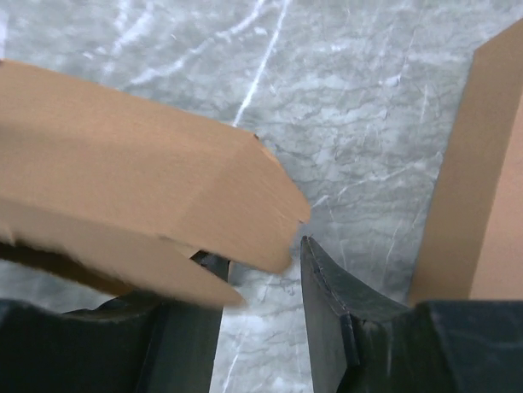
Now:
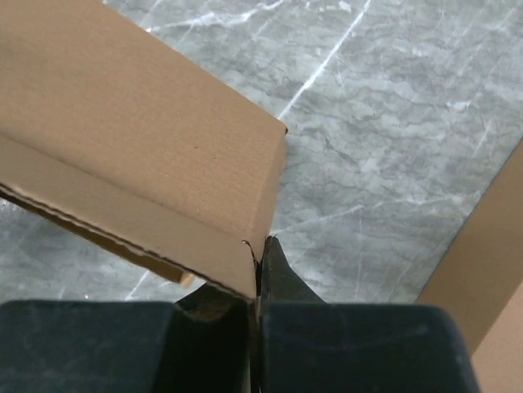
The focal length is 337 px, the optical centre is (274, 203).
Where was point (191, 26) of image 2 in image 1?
[136, 84]
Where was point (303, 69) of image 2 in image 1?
[238, 91]
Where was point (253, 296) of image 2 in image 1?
on the gripper
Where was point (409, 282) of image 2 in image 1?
[398, 259]
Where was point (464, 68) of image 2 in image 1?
[384, 49]
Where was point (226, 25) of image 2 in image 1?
[164, 74]
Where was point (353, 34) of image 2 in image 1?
[274, 50]
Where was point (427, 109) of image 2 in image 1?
[361, 93]
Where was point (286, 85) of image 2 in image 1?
[227, 109]
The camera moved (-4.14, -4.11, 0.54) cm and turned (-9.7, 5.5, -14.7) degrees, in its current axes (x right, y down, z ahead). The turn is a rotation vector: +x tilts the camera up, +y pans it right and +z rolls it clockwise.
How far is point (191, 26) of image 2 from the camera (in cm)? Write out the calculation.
Same point in image 1: (136, 84)
Lens distortion: small
Without the rotation = (136, 84) rotated by (9.7, -5.5, 14.7) degrees = (130, -33)
Shift in x = 130 - 191 = -61 px
Pixels from centre = 130 - 274 = -144 px
Depth = (focal length * move right - pixels from centre * move ahead) / shift = (337 * (-4.14) - (-144) * 0.54) / (-61) = (-1395.18 - (-77.76)) / (-61) = -1317.42 / (-61) = 21.6 cm
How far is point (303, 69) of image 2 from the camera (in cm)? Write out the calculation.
Same point in image 1: (238, 91)
Lens distortion: small
Without the rotation = (238, 91) rotated by (9.7, -5.5, 14.7) degrees = (241, 11)
Shift in x = 241 - 303 = -62 px
Pixels from centre = 241 - 274 = -33 px
Depth = (focal length * move right - pixels from centre * move ahead) / shift = (337 * (-4.14) - (-33) * 0.54) / (-62) = (-1395.18 - (-17.82)) / (-62) = -1377.36 / (-62) = 22.2 cm
